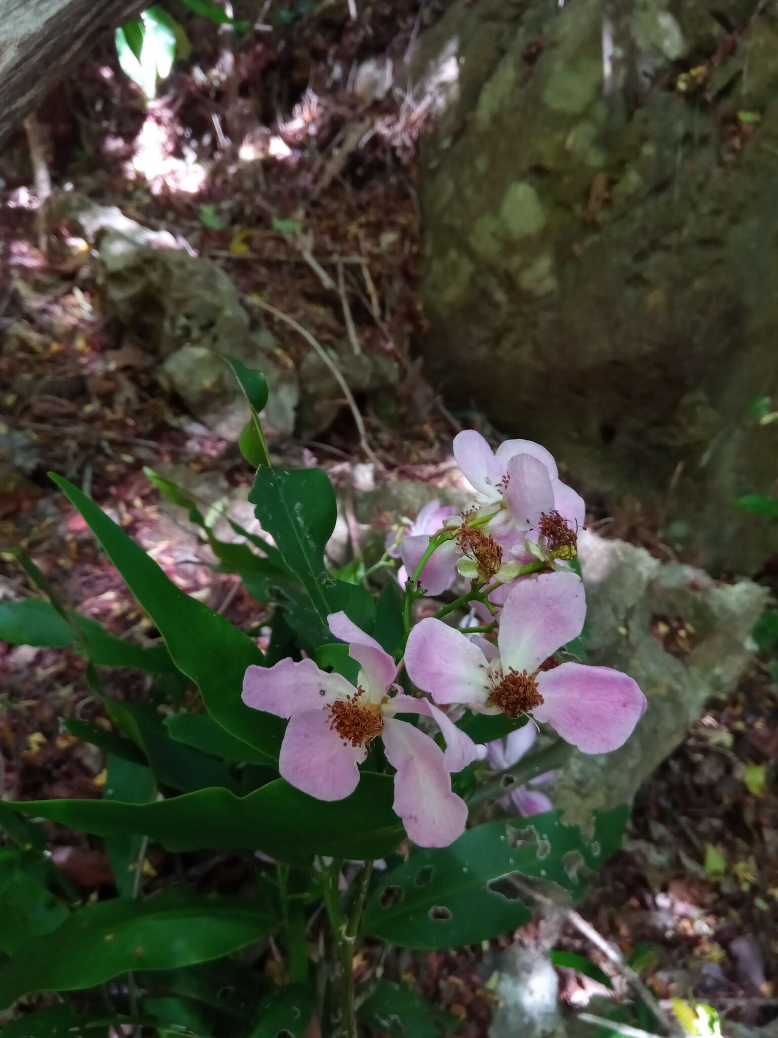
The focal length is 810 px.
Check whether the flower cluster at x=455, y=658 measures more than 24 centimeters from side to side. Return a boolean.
false
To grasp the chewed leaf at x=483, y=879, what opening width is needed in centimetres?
3.9
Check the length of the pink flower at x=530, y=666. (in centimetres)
6.2
